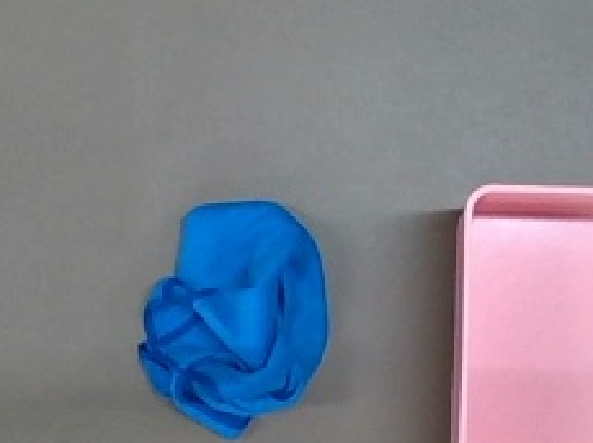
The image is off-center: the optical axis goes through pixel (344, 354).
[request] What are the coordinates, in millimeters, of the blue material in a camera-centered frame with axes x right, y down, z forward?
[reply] -69, -3, 609
